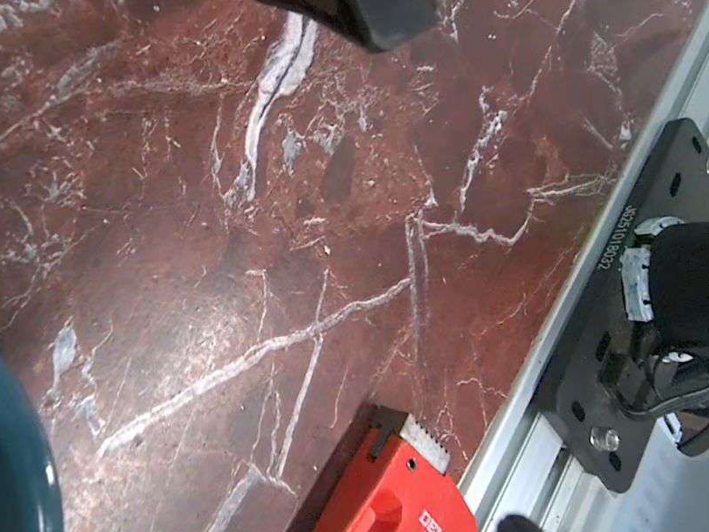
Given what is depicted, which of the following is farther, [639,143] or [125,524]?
[639,143]

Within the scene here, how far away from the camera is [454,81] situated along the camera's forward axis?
0.960 ft

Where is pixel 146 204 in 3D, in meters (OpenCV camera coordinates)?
(-0.071, -0.020, 0.191)

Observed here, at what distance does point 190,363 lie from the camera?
0.662 ft

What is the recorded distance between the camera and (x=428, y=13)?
14.8cm

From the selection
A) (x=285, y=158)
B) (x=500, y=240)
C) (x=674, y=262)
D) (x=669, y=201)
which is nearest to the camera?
(x=285, y=158)

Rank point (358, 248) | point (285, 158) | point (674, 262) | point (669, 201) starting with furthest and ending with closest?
1. point (669, 201)
2. point (674, 262)
3. point (358, 248)
4. point (285, 158)

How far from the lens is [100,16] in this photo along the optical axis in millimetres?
180

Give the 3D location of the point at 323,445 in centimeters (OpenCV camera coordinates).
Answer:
(-1.5, 6.4, 23.9)

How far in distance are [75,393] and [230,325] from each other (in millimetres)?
60

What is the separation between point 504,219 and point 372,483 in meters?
0.140

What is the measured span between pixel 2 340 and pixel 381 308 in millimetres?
151

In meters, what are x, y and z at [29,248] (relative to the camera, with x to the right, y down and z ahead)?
(-0.100, -0.004, 0.165)

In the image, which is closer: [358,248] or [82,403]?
[82,403]

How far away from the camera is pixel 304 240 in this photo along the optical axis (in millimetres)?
235

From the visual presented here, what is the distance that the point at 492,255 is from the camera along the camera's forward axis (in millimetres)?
305

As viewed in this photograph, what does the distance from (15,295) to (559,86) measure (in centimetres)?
29.2

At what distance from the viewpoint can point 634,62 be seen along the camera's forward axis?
391 mm

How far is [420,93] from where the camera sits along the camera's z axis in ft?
0.913

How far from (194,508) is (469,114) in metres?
0.205

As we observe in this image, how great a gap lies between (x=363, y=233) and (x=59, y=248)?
127 mm

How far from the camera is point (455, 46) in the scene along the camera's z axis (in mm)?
294

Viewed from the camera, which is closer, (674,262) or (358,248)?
(358,248)
